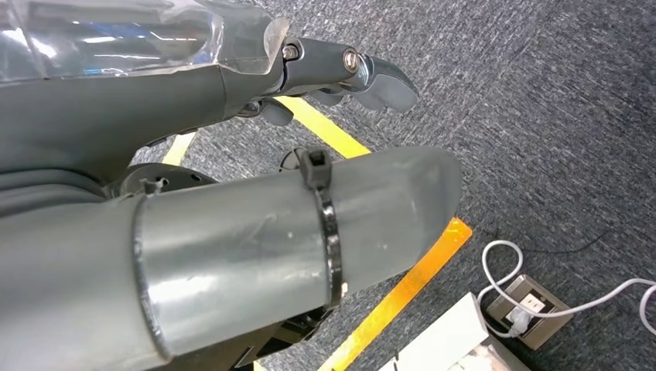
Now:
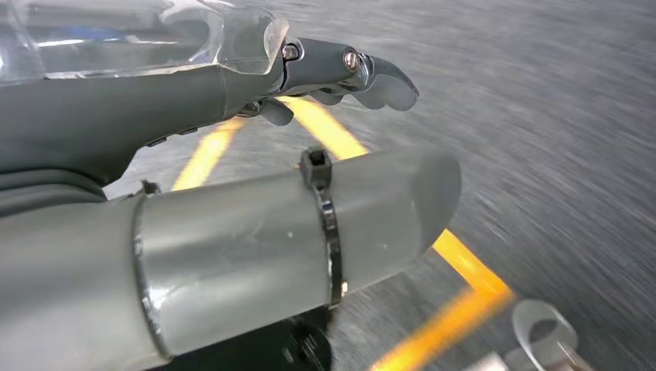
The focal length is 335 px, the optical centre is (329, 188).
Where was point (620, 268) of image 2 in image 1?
[557, 200]
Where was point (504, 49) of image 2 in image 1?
[451, 21]
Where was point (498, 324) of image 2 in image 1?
[466, 262]
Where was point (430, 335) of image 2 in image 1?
[409, 282]
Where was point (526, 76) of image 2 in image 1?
[471, 44]
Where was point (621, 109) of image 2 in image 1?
[547, 67]
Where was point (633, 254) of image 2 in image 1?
[566, 187]
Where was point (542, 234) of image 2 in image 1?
[495, 179]
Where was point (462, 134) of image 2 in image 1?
[422, 99]
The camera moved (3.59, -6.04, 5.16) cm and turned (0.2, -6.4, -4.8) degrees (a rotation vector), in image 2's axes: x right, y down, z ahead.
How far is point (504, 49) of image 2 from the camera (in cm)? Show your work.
In image 1: (451, 21)
Lens distortion: small
Corrected for the turn = (451, 21) rotated by (-0.2, 6.4, 4.8) degrees = (510, 27)
Disparity in y = 27 - 49 = -22 px
Pixels from centre = 27 - 188 = -161 px
Depth = (focal length * move down - pixels from centre * move ahead) / disparity = (335 * (-6.04) - (-161) * 5.16) / (-22) = (-2023.4 - (-830.76)) / (-22) = -1192.64 / (-22) = 54.2 cm
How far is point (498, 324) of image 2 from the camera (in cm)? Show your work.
In image 1: (466, 262)
Lens distortion: small
Corrected for the turn = (466, 262) rotated by (-0.2, 6.4, 4.8) degrees = (505, 281)
Disparity in y = 281 - 324 = -43 px
Pixels from centre = 281 - 188 = 93 px
Depth = (focal length * move down - pixels from centre * move ahead) / disparity = (335 * (-6.04) - 93 * 5.16) / (-43) = (-2023.4 - 479.88) / (-43) = -2503.28 / (-43) = 58.2 cm
